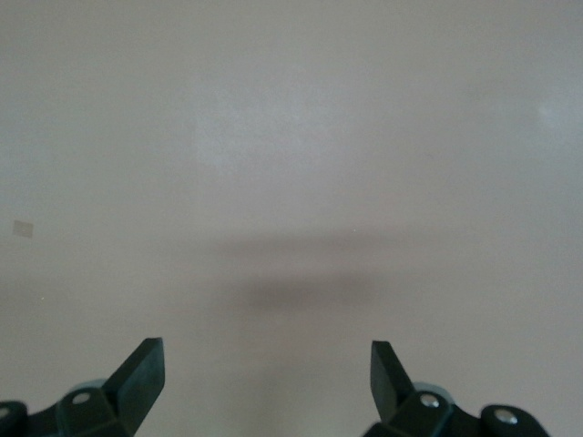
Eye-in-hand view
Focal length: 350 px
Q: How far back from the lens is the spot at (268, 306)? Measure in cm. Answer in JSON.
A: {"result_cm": 58.0}
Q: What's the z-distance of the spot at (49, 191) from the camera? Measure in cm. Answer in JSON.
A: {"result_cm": 54.9}
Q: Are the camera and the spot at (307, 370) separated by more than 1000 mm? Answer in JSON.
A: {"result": false}
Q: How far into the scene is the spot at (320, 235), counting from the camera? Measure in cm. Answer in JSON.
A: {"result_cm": 57.0}
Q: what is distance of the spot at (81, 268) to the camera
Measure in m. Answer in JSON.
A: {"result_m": 0.563}
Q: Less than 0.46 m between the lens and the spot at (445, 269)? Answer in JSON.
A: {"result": false}
